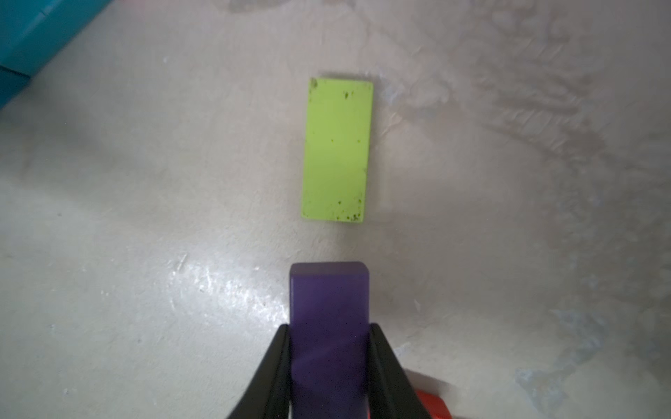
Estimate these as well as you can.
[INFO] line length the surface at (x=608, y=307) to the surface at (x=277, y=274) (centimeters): 18
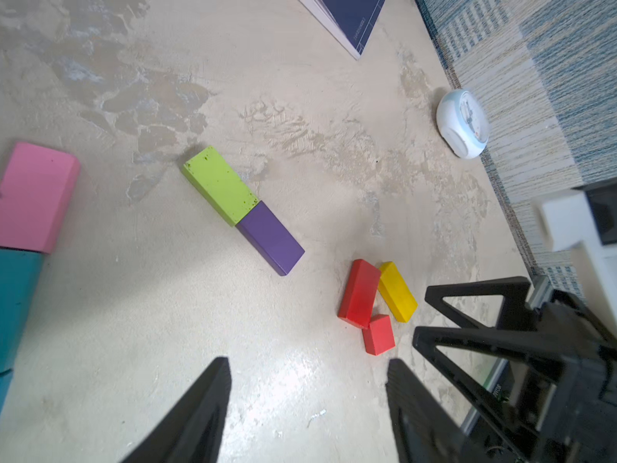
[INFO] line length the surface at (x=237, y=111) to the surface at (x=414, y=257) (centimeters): 27
